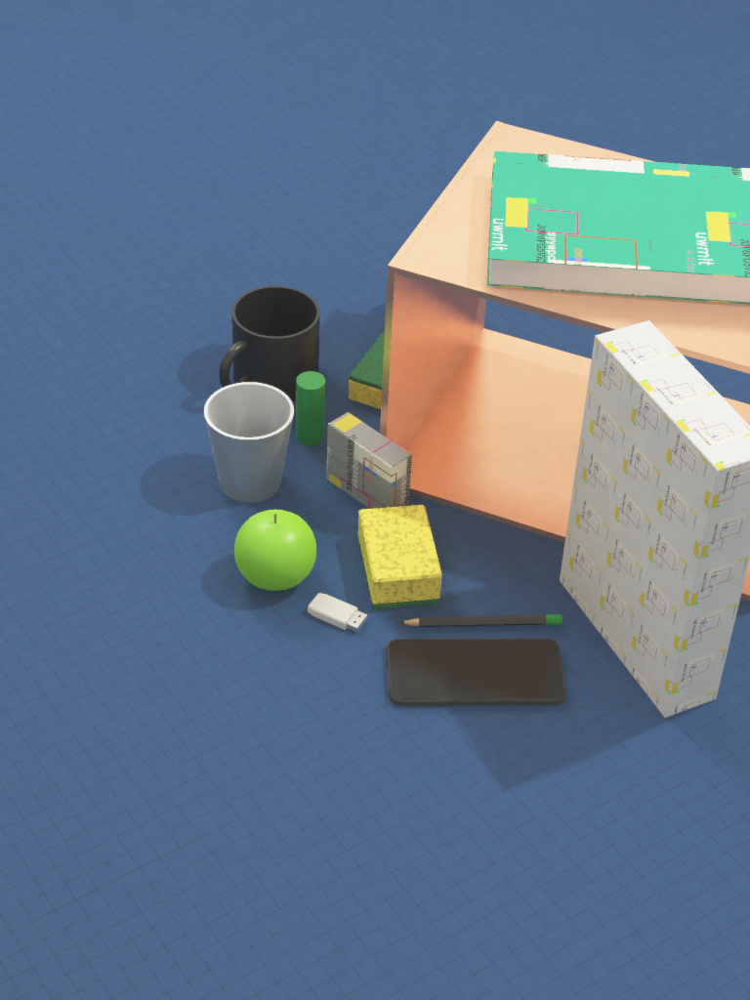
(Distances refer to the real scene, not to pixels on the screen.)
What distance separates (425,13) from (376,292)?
2.072 feet

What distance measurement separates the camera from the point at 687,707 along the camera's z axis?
155.4 cm

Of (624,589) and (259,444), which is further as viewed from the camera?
(259,444)

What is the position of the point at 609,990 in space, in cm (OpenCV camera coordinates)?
(17.3, 36.0, 135.3)

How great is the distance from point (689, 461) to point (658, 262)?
0.233 m

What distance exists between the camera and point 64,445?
5.836ft

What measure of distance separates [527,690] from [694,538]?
22.3 centimetres

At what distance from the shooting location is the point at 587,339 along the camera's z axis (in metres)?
1.932

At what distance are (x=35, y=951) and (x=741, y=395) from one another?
918 millimetres

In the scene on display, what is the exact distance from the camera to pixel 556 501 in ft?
5.691

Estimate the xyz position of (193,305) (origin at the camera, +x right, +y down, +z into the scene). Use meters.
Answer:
(-0.192, -0.206, 1.952)

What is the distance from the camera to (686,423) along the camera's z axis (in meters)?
1.399

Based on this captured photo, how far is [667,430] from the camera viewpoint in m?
1.413

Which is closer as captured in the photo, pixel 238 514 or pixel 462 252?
pixel 462 252

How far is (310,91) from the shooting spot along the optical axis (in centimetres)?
228.6

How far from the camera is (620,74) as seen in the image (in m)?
2.343

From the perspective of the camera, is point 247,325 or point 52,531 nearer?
point 52,531
